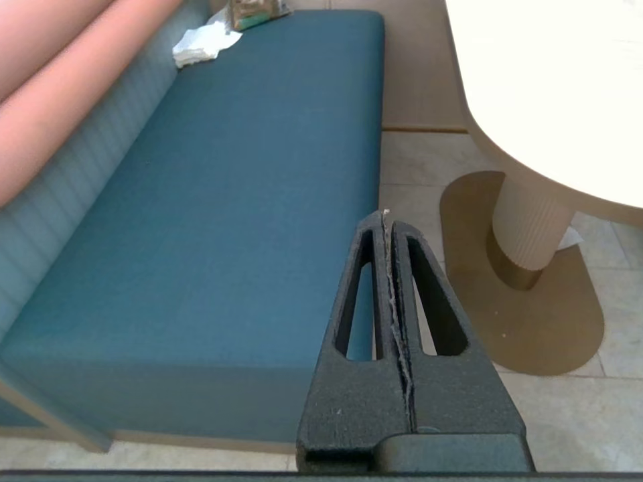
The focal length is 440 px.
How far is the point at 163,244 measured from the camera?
713mm

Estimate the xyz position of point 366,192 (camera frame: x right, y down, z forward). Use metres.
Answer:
(0.082, -0.087, 0.778)

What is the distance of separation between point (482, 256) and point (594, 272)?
321 mm

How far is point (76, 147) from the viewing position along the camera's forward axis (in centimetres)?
76.6

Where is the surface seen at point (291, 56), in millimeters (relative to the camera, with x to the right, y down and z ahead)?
(-76, -472, 1129)

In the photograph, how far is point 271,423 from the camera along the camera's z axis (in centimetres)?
73.8

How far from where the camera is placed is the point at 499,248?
1.15 meters

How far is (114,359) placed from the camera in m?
0.58

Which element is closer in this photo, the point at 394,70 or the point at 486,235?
the point at 486,235

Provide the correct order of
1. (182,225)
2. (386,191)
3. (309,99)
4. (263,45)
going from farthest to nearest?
(386,191)
(263,45)
(309,99)
(182,225)

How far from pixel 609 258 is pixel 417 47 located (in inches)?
35.91

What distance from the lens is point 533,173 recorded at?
34.0 centimetres

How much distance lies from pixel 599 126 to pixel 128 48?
76.4 cm

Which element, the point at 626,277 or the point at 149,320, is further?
the point at 626,277

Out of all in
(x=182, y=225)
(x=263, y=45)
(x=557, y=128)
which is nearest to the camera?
(x=557, y=128)

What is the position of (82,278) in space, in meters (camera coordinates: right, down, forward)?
(-0.358, 0.057, 0.677)

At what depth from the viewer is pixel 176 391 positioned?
2.131ft

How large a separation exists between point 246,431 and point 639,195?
71.1 centimetres

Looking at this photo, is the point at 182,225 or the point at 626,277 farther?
the point at 626,277

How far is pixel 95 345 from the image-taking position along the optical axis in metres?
0.59

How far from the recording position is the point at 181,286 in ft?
2.14

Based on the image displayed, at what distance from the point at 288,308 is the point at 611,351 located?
91.0 cm

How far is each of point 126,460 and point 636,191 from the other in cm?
100.6
